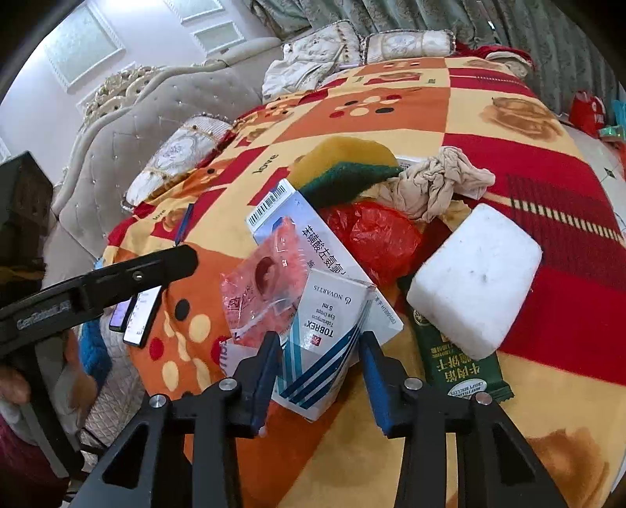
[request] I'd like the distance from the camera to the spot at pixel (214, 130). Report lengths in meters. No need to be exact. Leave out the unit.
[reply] 0.94
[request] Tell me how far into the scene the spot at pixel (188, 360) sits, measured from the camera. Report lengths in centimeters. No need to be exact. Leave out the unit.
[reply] 21
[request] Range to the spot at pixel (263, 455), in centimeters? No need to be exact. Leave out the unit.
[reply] 13
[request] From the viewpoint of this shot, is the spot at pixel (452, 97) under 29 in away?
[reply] yes
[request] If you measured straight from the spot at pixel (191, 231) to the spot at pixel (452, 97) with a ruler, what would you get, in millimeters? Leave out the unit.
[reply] 529
